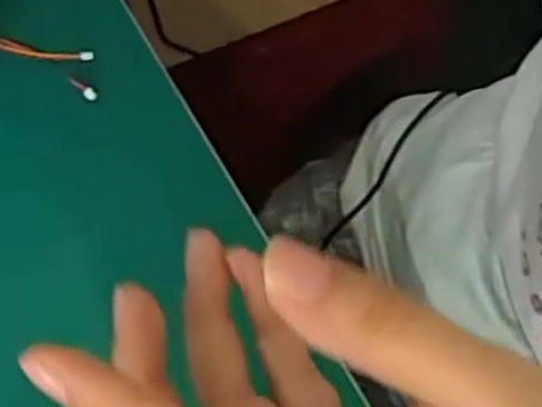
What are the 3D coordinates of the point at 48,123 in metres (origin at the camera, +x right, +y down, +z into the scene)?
(-0.123, -0.044, 0.443)

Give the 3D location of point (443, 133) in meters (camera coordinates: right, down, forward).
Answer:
(0.100, -0.041, 0.502)

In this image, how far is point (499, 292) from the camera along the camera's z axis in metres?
0.44

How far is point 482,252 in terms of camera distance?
44.1 centimetres

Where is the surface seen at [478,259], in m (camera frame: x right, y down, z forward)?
(0.103, 0.027, 0.439)

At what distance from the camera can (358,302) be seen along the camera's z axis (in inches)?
7.24

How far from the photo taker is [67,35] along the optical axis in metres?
0.45

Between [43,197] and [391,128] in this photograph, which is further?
[391,128]

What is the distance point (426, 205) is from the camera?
46.8 cm

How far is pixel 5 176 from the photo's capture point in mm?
431

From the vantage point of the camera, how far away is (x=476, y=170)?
0.46 meters

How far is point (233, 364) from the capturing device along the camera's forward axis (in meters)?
0.22

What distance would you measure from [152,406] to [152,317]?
40 mm

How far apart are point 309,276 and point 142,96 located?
30.7 centimetres

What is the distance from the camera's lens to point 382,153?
533 millimetres

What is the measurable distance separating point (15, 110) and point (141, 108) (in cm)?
7.5

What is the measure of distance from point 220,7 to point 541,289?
29.5cm

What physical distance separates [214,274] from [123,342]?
0.04m

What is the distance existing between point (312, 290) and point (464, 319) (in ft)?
0.85
